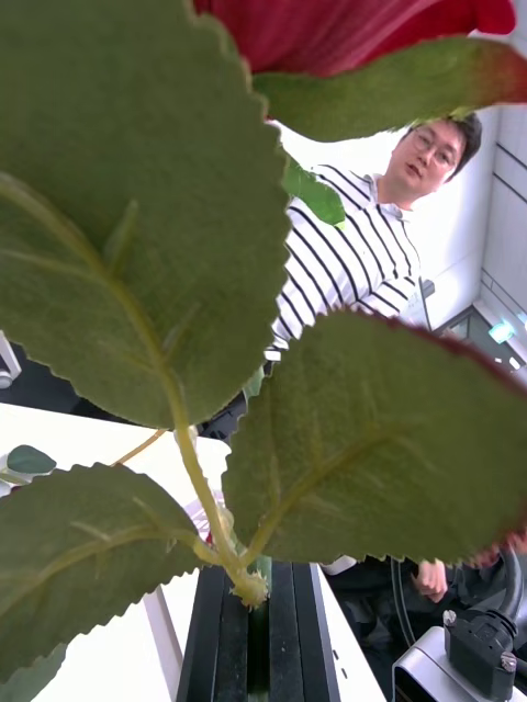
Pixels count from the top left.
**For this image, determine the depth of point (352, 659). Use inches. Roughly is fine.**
25 in

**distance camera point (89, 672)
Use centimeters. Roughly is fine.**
40 cm

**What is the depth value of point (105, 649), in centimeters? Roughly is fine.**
42 cm

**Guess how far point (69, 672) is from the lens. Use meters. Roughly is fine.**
0.38 m

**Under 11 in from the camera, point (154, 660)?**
no

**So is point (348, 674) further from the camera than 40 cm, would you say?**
yes

